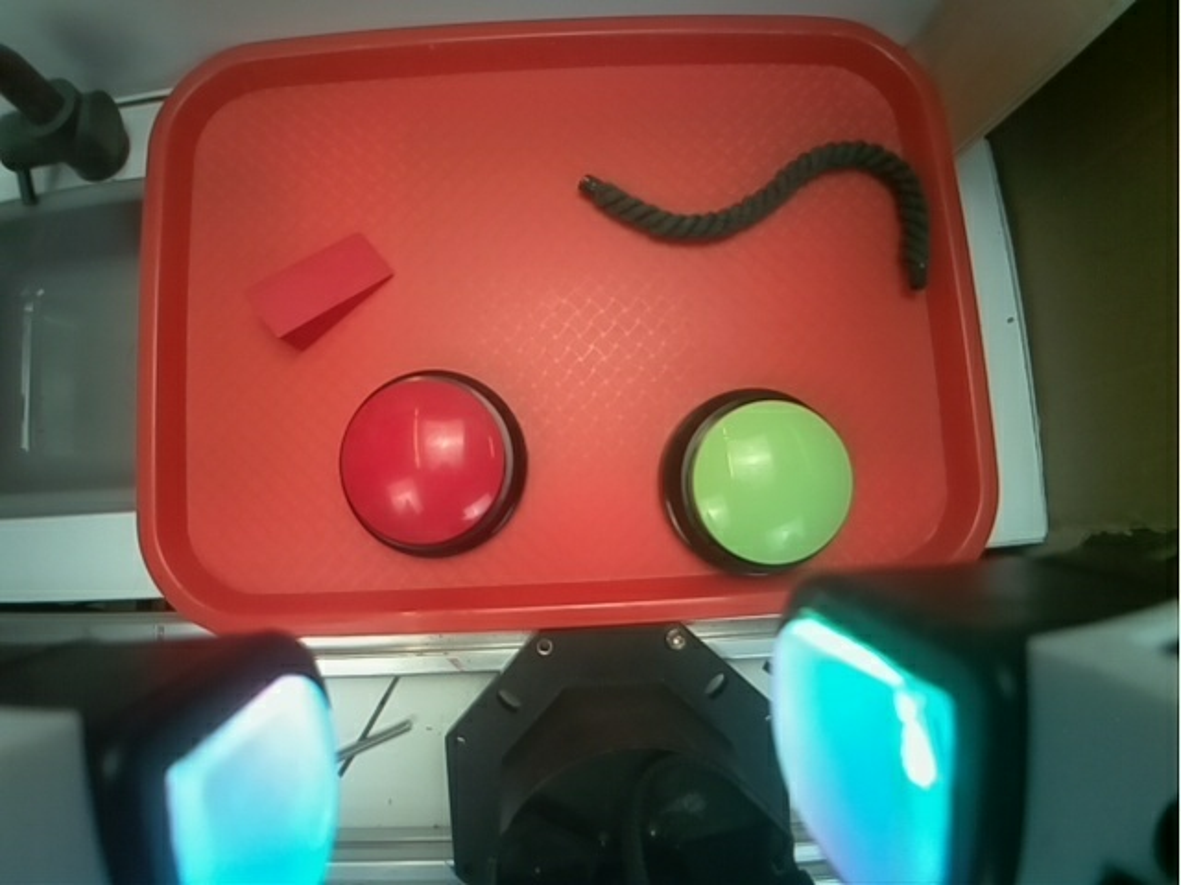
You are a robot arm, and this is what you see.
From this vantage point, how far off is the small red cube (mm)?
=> ~289 mm
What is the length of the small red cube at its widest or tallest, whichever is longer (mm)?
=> ~66 mm
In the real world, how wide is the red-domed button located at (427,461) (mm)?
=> ~83 mm
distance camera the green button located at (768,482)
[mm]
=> ~264 mm
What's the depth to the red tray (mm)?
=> ~313 mm
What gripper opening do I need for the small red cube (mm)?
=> ~34 mm
